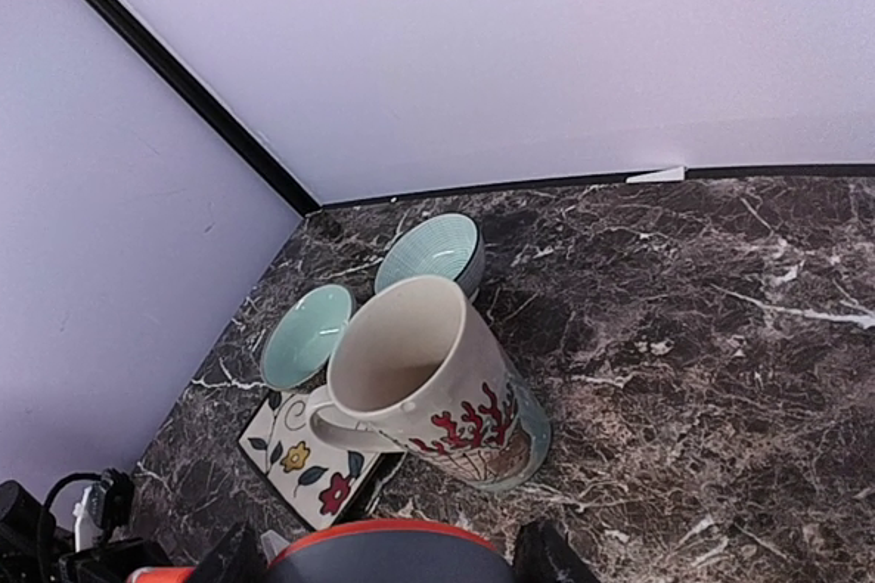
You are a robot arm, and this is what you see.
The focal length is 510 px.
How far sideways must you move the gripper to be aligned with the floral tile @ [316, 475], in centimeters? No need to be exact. 7 centimeters left.
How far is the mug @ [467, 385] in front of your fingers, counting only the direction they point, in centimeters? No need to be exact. 14 centimeters.
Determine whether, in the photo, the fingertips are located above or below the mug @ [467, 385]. Below.
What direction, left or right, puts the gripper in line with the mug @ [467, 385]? Right.
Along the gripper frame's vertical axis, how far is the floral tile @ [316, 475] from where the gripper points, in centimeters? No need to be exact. 25 centimeters down.
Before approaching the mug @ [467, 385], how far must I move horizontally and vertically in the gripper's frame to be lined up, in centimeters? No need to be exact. 4 centimeters right, 6 centimeters down.
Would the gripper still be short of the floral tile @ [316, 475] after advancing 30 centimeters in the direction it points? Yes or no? No.
